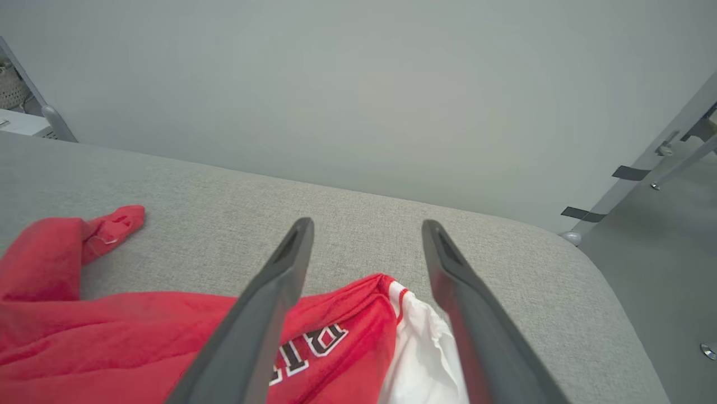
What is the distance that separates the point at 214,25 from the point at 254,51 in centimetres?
6.6

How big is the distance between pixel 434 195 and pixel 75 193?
492 millimetres

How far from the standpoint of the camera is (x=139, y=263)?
22.9 cm

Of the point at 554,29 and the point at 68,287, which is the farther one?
the point at 554,29

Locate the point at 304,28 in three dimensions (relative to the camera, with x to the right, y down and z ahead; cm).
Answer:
(-7.1, -23.6, 36.8)

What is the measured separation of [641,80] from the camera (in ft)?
0.999

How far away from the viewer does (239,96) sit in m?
0.468

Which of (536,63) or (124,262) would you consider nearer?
(124,262)

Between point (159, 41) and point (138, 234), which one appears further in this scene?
point (159, 41)

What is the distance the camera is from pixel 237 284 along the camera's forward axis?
22.7 cm

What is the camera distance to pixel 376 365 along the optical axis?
17.5cm

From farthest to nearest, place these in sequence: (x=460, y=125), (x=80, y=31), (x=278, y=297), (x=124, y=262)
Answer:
(x=80, y=31)
(x=460, y=125)
(x=124, y=262)
(x=278, y=297)

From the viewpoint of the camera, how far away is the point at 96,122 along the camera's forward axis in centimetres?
61.3

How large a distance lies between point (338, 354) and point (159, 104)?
592 mm

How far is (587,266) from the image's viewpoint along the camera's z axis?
0.322 meters

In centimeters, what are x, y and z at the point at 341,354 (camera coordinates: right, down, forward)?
(-1.0, 9.8, 17.6)

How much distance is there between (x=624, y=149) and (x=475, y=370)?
465mm

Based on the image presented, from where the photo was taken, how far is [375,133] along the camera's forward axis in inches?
17.61

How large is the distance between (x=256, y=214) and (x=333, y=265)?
10.5 cm

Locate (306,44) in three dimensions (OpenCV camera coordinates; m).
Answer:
(-0.071, -0.222, 0.380)

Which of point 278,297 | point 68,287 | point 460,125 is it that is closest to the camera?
point 278,297

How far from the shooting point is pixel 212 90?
0.474 metres

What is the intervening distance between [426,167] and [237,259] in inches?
13.14
